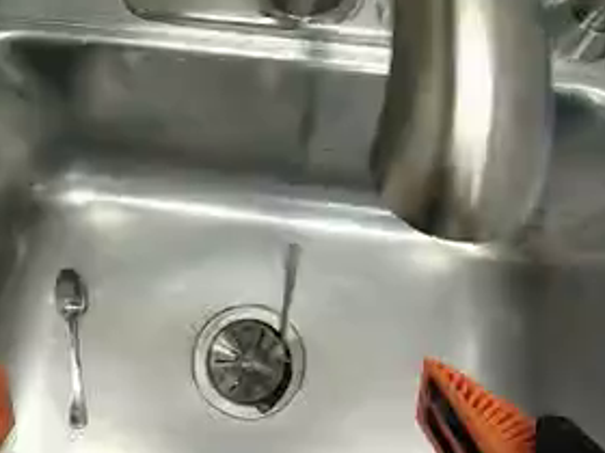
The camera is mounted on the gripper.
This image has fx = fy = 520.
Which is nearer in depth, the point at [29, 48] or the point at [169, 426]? the point at [29, 48]
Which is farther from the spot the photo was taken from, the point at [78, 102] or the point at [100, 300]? the point at [100, 300]
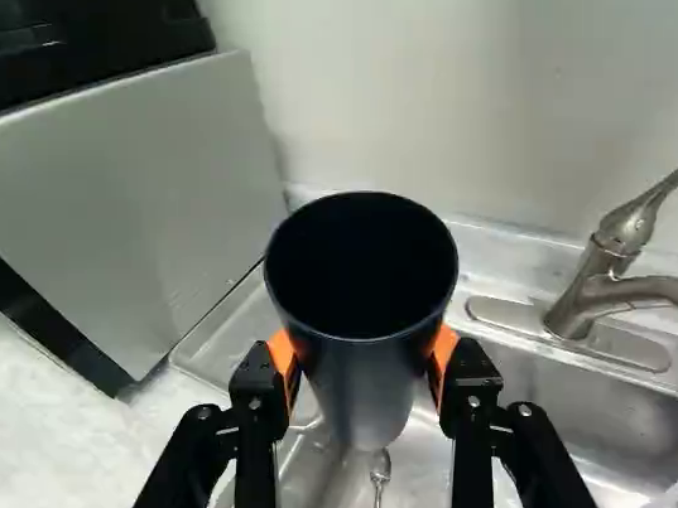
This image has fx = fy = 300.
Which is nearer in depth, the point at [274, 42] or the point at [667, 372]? the point at [667, 372]
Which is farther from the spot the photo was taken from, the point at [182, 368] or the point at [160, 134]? the point at [182, 368]
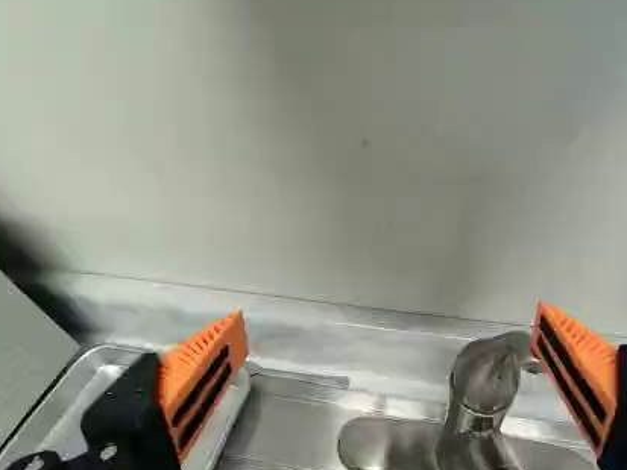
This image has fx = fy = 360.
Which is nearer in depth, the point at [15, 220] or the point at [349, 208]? the point at [349, 208]
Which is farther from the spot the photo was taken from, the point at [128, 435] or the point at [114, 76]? the point at [114, 76]
